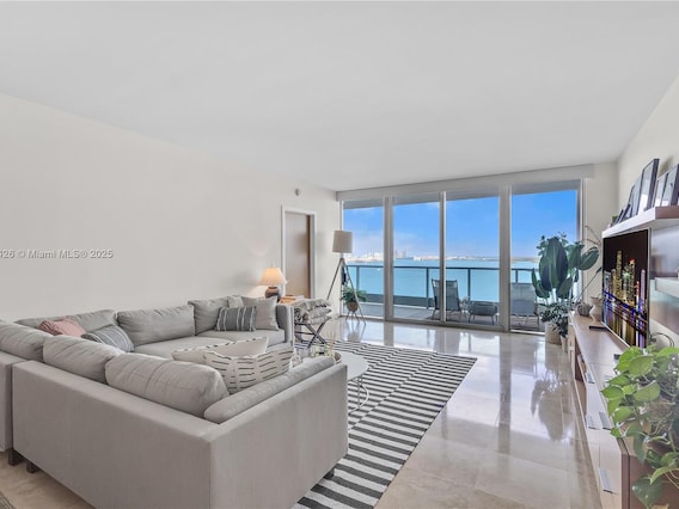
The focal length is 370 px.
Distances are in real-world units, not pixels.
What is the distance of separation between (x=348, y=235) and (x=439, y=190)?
1.73m

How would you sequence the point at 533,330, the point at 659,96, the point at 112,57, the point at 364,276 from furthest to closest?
the point at 364,276 → the point at 533,330 → the point at 659,96 → the point at 112,57

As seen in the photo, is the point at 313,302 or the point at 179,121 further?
the point at 313,302

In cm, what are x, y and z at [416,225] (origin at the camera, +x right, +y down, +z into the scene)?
(140, -53, 660)

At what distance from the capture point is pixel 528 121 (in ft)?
11.2

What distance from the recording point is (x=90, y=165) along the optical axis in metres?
3.45

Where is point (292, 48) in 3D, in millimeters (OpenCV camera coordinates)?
(-285, -1250, 2221)

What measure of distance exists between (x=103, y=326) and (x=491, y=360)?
397 cm

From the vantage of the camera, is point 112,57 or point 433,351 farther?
point 433,351

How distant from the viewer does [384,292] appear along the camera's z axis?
22.6 ft

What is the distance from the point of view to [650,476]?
1.07 meters

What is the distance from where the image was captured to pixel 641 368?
1105 millimetres

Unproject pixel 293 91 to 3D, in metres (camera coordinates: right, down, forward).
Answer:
(-0.35, -1.25, 2.81)

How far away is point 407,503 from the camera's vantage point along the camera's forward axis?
6.02 ft

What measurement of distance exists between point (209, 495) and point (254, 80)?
2.51 meters

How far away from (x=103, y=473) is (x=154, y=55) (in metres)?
2.32

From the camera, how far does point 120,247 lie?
3657mm

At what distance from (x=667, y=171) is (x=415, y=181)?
3847 mm

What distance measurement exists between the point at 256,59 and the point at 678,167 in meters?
2.65

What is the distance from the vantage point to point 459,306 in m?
6.21

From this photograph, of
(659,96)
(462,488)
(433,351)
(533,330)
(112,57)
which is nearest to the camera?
(462,488)

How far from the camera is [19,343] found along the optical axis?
89.1 inches

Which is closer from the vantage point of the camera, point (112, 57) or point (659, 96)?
point (112, 57)
